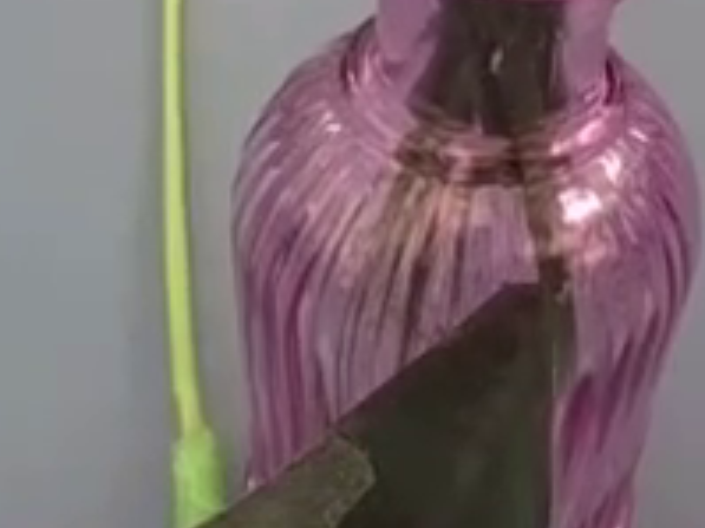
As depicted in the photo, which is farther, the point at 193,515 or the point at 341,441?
the point at 193,515

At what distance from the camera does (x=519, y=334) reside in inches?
3.67

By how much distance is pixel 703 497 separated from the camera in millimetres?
220

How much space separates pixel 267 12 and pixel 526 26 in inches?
8.18

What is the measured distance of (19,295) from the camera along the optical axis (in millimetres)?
254

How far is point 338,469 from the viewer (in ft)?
0.238

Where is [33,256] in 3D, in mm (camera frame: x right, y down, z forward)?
(-66, -2, 261)

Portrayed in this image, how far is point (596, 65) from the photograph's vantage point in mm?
127

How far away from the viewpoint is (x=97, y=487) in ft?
0.737

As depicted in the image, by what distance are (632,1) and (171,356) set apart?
0.173 metres

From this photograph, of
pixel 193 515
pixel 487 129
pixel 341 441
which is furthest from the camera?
pixel 193 515

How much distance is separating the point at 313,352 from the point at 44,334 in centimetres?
11.6

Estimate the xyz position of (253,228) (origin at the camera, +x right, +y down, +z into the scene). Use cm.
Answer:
(-1.2, -0.5, 14.8)

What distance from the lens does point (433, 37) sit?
123mm

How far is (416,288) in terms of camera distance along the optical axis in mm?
134

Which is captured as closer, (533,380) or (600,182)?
(533,380)

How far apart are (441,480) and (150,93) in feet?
0.782
